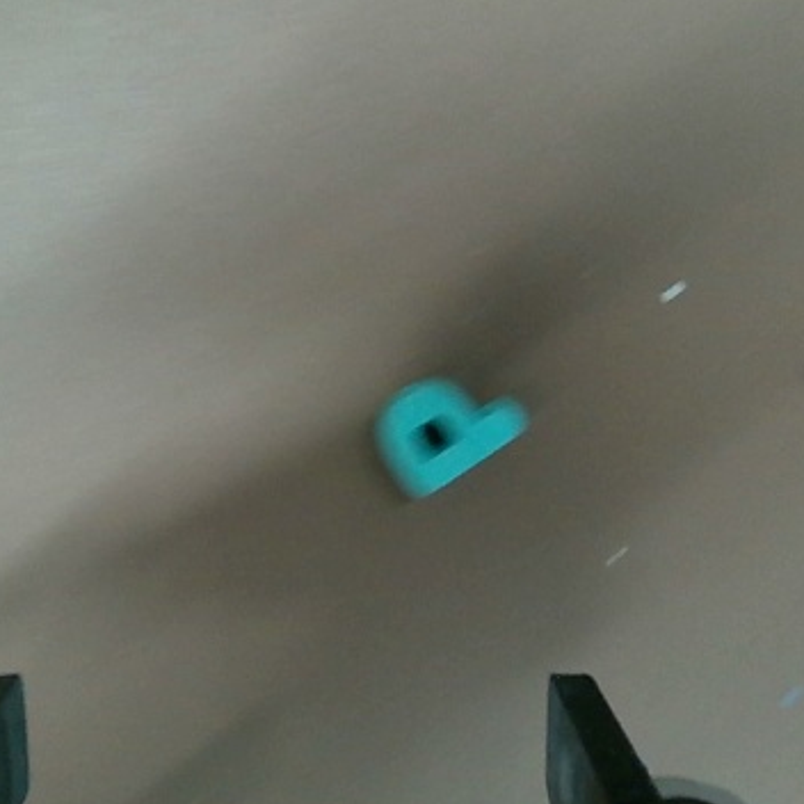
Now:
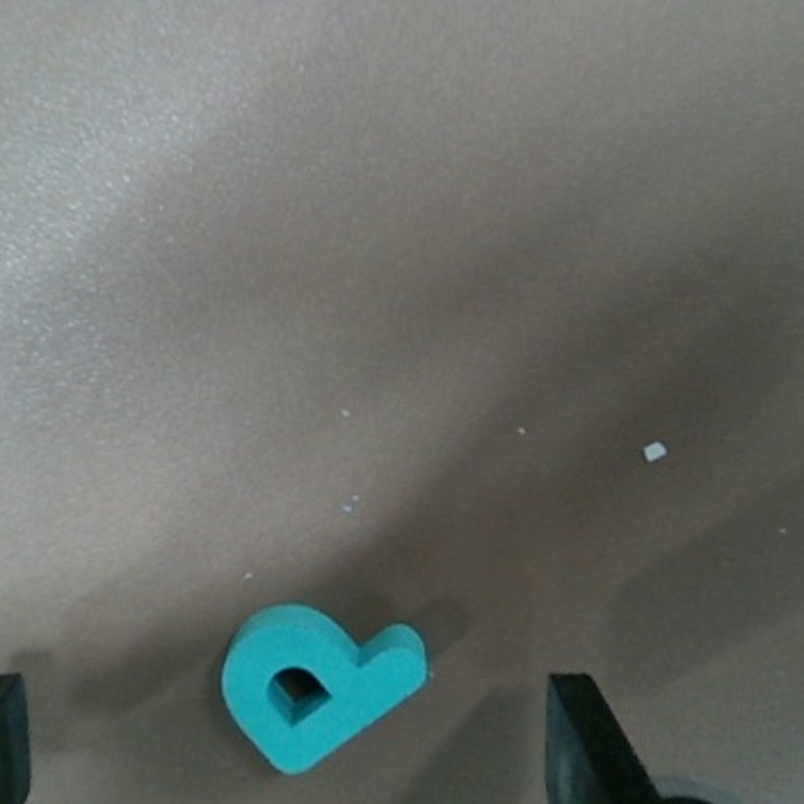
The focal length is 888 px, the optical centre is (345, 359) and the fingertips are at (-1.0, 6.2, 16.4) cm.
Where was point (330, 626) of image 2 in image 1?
[454, 395]
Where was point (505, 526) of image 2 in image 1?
[573, 336]
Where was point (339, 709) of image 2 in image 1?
[462, 449]
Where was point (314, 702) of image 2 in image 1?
[442, 445]
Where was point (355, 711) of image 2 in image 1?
[471, 451]
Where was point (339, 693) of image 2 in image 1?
[461, 439]
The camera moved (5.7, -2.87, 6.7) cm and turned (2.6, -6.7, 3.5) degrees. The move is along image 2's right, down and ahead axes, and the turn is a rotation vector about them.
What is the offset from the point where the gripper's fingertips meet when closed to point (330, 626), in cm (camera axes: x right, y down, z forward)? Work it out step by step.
Match in image 1: (454, 395)
Lens distortion: small
Corrected for the turn = (454, 395) rotated by (-2.6, 6.7, -3.5) degrees = (565, 427)
Shift in x = 565 - 330 = 235 px
Pixels from centre = 565 - 345 = 220 px
Depth = (focal length × move right - pixels from centre × move ahead) / shift = (888 × 5.7 - 220 × 6.7) / 235 = (5061.6 - 1474) / 235 = 3587.6 / 235 = 15.3 cm
Right of the camera = (x - centre x) × depth / focal length = (330 - 345) × 15.3 / 888 = -0.3 cm
Down from the camera = (y - centre y) × depth / focal length = (626 - 359) × 15.3 / 888 = 4.6 cm
Offset = (right, down, depth) - fingertips = (-0.3, 4.6, 15.3) - (-1.0, 6.2, 16.4) = (0.7, -1.6, -1.1) cm
Is that point where the fingertips would close? maybe
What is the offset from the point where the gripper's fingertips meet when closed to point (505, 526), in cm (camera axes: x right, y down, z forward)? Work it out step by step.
Match in image 1: (573, 336)
Lens distortion: small
Corrected for the turn = (573, 336) rotated by (-2.6, 6.7, -3.5) degrees = (687, 359)
Shift in x = 687 - 505 = 182 px
Pixels from centre = 687 - 345 = 342 px
Depth = (focal length × move right - pixels from centre × move ahead) / shift = (888 × 5.7 - 342 × 6.7) / 182 = (5061.6 - 2291.4) / 182 = 2770.2 / 182 = 15.2 cm
Right of the camera = (x - centre x) × depth / focal length = (505 - 345) × 15.2 / 888 = 2.7 cm
Down from the camera = (y - centre y) × depth / focal length = (526 - 359) × 15.2 / 888 = 2.9 cm
Offset = (right, down, depth) - fingertips = (2.7, 2.9, 15.2) - (-1.0, 6.2, 16.4) = (3.7, -3.3, -1.2) cm
Is that point where the fingertips would close? no
